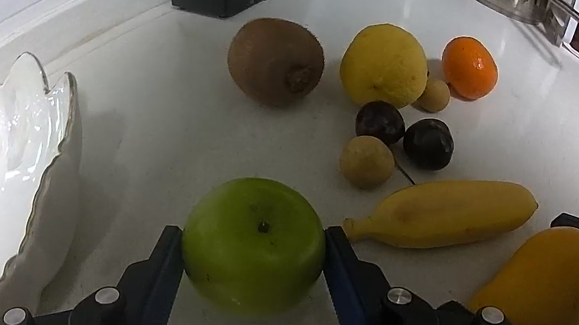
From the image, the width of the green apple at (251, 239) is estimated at 4.7 cm.
